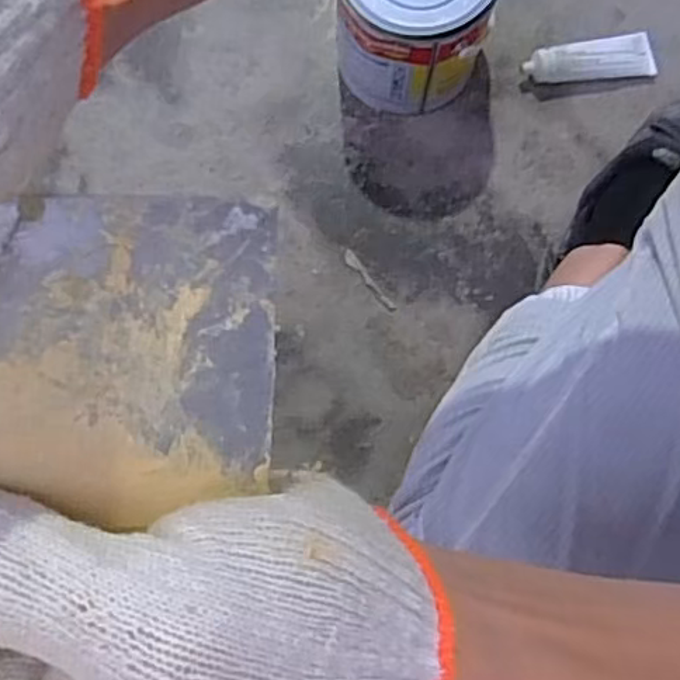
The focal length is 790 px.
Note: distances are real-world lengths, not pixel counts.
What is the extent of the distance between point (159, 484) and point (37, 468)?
0.03 meters

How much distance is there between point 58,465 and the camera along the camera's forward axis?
0.539 ft

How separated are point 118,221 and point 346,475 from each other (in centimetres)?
67.8

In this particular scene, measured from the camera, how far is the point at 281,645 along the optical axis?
0.15 m

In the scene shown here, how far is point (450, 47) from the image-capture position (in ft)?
2.44

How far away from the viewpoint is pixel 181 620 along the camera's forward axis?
14.2 cm

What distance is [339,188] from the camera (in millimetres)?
863

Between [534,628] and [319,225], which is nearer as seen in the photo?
[534,628]

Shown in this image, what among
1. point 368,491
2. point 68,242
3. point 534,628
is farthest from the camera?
point 368,491

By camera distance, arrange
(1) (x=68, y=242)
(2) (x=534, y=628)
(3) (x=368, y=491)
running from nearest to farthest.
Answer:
1. (1) (x=68, y=242)
2. (2) (x=534, y=628)
3. (3) (x=368, y=491)

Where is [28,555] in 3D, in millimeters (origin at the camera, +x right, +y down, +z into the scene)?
(-57, 39, 145)

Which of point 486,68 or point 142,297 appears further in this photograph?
point 486,68

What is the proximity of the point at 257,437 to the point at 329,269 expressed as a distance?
2.198 feet

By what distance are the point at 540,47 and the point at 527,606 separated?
77.5 centimetres

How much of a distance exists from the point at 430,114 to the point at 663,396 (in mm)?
472

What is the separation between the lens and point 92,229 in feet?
0.51

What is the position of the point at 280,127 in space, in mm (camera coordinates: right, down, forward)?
(-68, -241, 880)

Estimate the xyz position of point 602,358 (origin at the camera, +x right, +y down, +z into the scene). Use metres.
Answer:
(0.172, 0.012, 0.527)

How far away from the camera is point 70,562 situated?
145 mm

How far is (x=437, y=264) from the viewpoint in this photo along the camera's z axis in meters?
0.85

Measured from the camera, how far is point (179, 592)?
144 millimetres

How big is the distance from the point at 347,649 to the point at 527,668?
0.222 ft

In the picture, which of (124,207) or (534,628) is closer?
(124,207)
